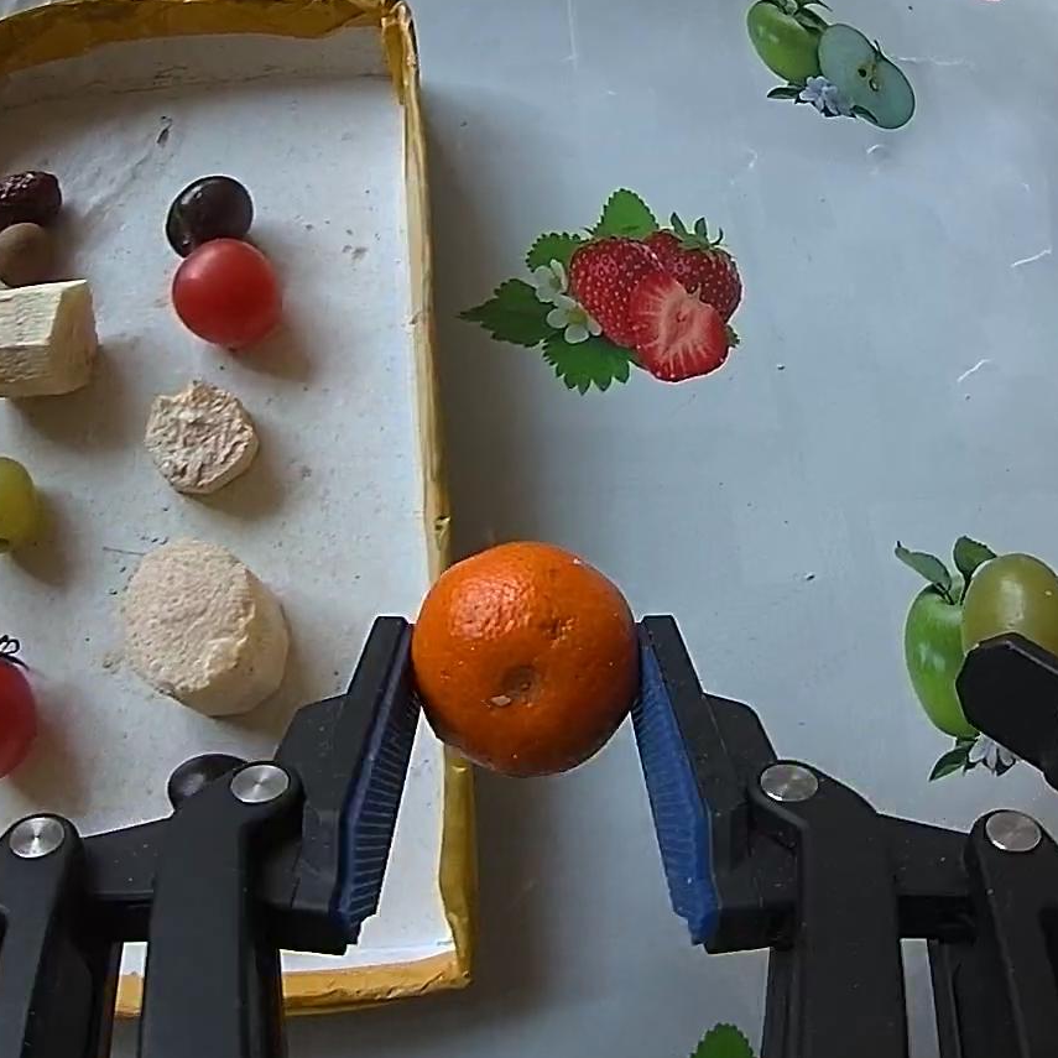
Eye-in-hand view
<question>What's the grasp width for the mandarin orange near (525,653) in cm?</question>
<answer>3.3 cm</answer>
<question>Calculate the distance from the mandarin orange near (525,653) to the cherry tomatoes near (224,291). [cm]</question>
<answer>14.0 cm</answer>
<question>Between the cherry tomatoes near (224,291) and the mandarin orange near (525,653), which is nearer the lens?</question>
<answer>the mandarin orange</answer>
